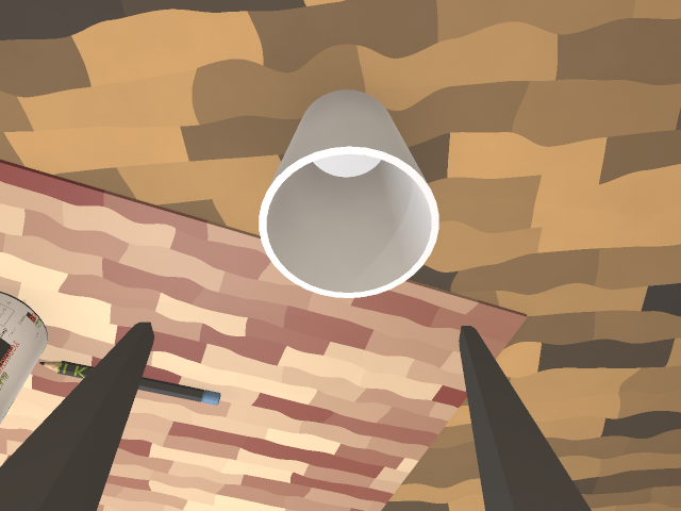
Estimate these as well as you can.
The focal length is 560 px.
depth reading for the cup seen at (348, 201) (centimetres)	28.8
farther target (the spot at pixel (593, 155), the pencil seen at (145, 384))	pencil seen at (145, 384)
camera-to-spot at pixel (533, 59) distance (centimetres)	27.1
